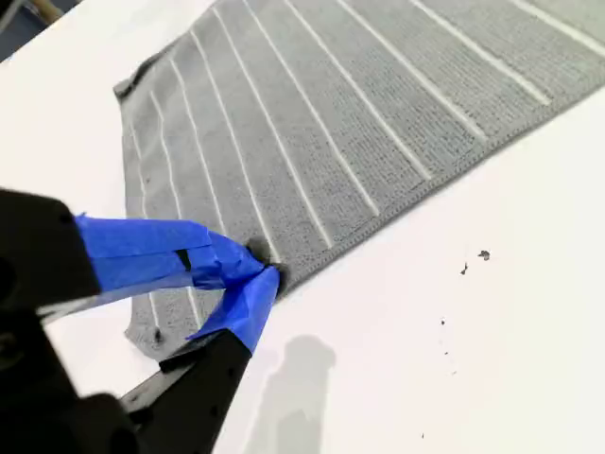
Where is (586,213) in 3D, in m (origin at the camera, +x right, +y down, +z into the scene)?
(0.096, -0.004, 0.146)

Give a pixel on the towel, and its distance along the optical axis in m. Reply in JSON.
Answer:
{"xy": [360, 113], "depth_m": 0.231}

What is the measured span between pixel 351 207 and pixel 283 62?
14.3cm

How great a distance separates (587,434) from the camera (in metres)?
0.118

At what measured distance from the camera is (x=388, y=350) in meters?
0.160

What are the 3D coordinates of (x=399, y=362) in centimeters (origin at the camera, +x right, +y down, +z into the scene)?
(3.4, 5.0, 15.6)

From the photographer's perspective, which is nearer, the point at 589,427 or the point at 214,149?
the point at 589,427

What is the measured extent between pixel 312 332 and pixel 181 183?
154 millimetres

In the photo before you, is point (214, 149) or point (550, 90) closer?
point (550, 90)

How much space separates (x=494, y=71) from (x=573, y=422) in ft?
0.487

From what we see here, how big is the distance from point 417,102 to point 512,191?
7.2cm

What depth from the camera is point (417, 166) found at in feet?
0.636

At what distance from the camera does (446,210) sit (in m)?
0.176

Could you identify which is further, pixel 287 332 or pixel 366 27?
pixel 366 27

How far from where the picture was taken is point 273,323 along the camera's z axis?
0.636 ft

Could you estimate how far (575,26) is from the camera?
0.608 feet

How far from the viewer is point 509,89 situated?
189mm

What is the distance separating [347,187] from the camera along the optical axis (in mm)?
209
